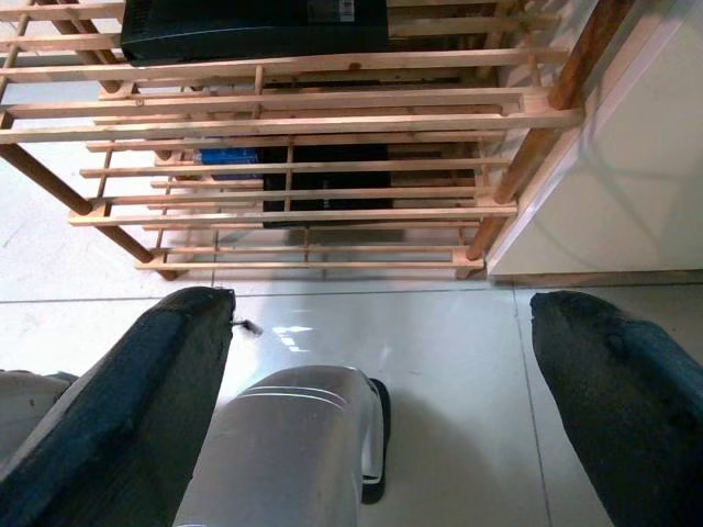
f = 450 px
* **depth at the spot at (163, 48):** 39.1 cm
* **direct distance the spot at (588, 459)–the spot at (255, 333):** 74.5 cm
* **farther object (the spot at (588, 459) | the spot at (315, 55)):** the spot at (315, 55)
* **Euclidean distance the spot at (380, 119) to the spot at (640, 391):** 40.3 cm
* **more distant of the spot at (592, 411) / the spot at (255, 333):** the spot at (255, 333)
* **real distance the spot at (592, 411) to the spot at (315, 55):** 37.7 cm
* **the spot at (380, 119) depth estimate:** 43.6 cm
